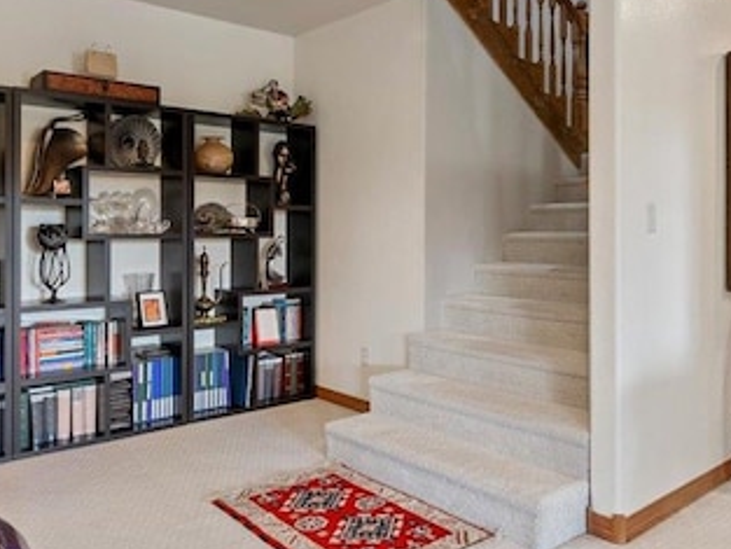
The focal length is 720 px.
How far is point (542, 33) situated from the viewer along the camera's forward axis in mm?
4623

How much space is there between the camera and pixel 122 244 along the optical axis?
4066mm

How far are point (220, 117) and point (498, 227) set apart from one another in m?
1.80

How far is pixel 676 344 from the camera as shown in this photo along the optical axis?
9.46 feet

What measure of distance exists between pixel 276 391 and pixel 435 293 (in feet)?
3.89

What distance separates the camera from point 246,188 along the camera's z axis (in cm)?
453

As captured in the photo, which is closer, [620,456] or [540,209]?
[620,456]

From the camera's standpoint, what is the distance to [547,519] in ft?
8.31

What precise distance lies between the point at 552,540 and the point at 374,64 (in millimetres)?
2793

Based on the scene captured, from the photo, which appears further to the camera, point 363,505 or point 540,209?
point 540,209

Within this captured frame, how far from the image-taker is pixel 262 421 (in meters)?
4.16

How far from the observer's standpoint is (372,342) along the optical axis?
14.1 feet

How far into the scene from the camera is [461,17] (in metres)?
4.10

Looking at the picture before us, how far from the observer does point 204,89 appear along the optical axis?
14.3 feet

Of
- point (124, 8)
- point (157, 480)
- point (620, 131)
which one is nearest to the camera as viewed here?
point (620, 131)

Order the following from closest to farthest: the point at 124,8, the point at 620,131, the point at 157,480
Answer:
the point at 620,131
the point at 157,480
the point at 124,8

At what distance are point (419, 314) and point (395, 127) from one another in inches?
42.2

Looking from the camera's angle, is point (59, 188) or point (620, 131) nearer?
point (620, 131)

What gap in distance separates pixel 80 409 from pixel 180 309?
72cm

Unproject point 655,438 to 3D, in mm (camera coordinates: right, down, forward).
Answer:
(1097, 614, 2771)

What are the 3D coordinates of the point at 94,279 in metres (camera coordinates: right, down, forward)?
(-1.46, 0.02, 3.92)

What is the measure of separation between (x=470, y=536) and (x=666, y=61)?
1.92 metres

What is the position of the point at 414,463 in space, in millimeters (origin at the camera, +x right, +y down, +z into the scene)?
(199, 761, 2979)
